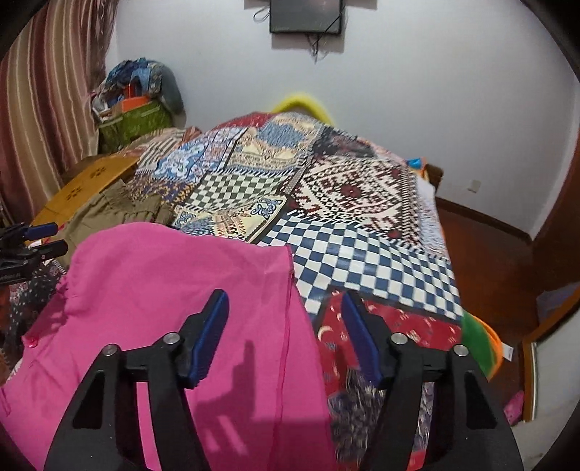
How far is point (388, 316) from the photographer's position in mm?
198

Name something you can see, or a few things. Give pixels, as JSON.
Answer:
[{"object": "striped curtain", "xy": [47, 108]}]

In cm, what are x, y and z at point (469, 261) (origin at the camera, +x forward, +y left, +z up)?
(99.2, -110.7, -12.8)

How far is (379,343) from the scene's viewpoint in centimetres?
7.3

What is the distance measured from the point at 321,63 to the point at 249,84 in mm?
474

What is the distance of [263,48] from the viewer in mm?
967

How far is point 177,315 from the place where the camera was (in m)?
0.170

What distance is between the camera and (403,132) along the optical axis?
1109 mm

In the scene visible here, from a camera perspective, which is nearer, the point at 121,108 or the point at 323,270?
the point at 323,270

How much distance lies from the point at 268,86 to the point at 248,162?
3.383 ft

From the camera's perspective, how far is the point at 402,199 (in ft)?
1.166

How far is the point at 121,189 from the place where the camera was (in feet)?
1.155

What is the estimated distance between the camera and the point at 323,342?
191 mm

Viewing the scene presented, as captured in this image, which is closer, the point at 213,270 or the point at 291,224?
the point at 213,270

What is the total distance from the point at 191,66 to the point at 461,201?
2.160 m

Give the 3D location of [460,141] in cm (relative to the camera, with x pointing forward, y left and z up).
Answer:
(97.7, -111.2, 62.4)

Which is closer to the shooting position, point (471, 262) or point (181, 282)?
point (181, 282)

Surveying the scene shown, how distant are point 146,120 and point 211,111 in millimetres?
476
